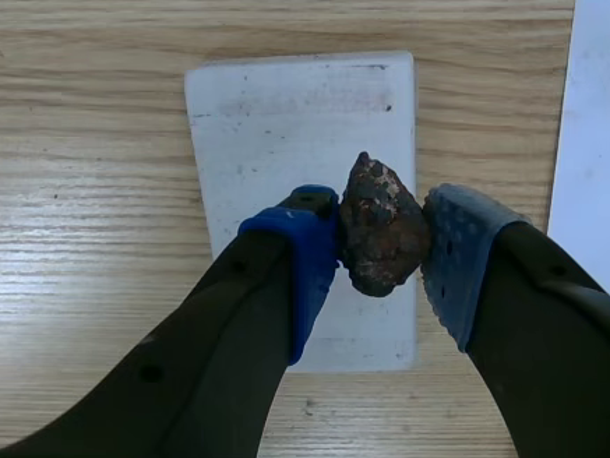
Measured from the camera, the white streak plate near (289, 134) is 0.146 m away.
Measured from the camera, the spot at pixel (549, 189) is 0.158 m away.
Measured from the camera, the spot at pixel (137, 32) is 0.152 m away.
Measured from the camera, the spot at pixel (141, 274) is 0.185 m away.
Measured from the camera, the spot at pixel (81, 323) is 0.196 m away.
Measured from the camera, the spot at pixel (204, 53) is 0.152 m away.
